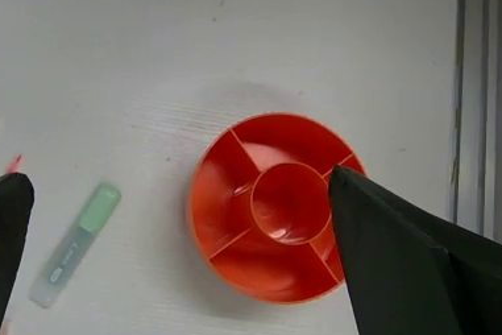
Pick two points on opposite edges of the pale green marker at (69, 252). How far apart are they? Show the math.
Actual size ~ 12.2 cm
Edge pixels: (36, 302), (114, 186)
Size in pixels = sqrt((114 - 36)**2 + (302 - 186)**2) = 140 px
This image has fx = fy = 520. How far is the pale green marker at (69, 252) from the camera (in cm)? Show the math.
Distance from the camera = focal length * actual size / size in pixels = 520 * 12.2 / 140 = 45.3 cm
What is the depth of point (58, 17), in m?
0.523
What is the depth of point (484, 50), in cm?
57.9
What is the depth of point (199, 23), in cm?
53.8
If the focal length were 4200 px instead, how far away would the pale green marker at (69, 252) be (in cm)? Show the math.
Distance from the camera = focal length * actual size / size in pixels = 4200 * 12.2 / 140 = 366.0 cm
